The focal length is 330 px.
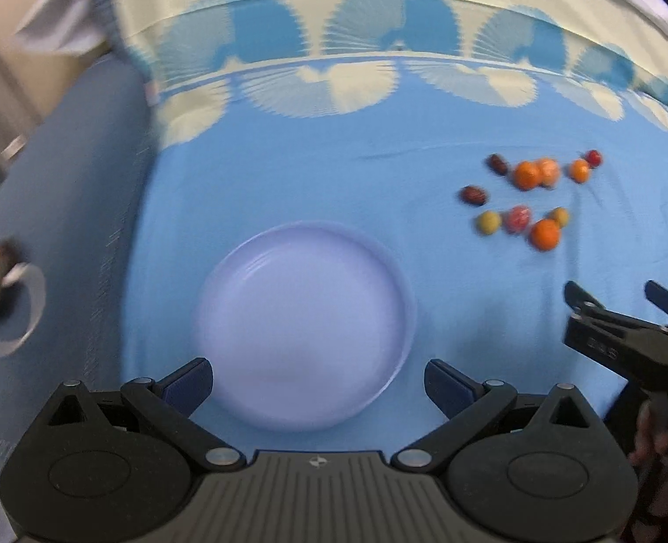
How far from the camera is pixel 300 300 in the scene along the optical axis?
31.7cm

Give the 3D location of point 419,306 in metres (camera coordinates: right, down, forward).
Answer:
(0.083, 0.034, 0.308)

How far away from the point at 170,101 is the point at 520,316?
63.0cm

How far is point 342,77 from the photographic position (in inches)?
19.93

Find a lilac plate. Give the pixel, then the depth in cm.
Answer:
(304, 323), 30.6 cm

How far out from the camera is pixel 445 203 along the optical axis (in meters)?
0.371

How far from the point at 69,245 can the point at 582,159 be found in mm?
673

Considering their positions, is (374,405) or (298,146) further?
(298,146)

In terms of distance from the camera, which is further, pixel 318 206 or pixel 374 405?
pixel 318 206

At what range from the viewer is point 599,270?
0.306 m

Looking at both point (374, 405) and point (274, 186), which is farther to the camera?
point (274, 186)

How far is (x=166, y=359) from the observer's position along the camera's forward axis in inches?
11.53

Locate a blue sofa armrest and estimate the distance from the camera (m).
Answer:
[58, 234], 0.239 m

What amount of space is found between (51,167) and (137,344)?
0.783 ft

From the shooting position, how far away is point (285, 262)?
33.6cm

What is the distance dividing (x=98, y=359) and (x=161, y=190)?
256mm

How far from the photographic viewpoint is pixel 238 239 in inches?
14.40

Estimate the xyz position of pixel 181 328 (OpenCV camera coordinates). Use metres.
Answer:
(-0.159, 0.059, 0.311)

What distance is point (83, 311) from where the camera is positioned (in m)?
0.253
